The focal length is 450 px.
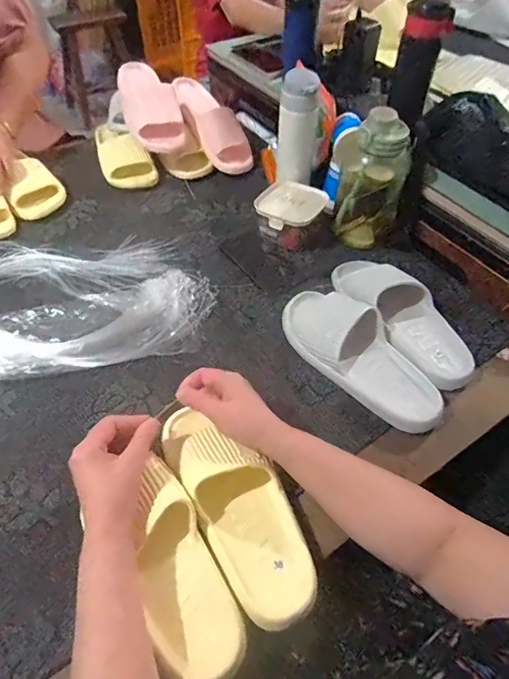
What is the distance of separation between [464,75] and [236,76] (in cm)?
51.0

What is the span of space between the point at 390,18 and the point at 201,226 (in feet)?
2.439

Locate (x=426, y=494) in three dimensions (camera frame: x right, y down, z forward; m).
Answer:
(0.181, 0.163, 0.476)

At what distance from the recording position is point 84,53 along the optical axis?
228.3cm

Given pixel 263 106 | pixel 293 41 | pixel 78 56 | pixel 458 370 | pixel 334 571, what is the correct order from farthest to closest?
pixel 78 56 → pixel 263 106 → pixel 293 41 → pixel 458 370 → pixel 334 571

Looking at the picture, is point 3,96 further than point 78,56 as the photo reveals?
No

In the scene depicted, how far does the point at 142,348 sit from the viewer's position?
2.117ft

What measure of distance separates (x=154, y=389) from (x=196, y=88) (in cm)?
71.2

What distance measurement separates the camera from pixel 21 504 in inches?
20.29

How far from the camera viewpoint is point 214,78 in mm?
1127

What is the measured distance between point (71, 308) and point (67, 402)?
171 millimetres

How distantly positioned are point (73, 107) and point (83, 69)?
0.780 ft

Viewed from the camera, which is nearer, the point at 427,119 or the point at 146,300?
the point at 146,300

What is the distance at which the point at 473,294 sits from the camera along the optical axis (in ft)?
2.344

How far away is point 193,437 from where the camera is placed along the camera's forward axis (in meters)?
0.520

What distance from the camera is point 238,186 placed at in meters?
0.921

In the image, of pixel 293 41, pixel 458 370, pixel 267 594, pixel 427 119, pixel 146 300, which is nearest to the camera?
pixel 267 594

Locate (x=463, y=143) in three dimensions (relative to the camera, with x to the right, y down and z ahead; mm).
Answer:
(341, -321, 743)

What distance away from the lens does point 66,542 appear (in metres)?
0.493

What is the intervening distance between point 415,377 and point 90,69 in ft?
8.127

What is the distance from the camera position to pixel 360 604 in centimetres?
48.5

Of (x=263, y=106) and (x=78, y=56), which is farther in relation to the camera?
(x=78, y=56)

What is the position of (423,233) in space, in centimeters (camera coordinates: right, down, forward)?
(28.5, -18.0, 76.7)
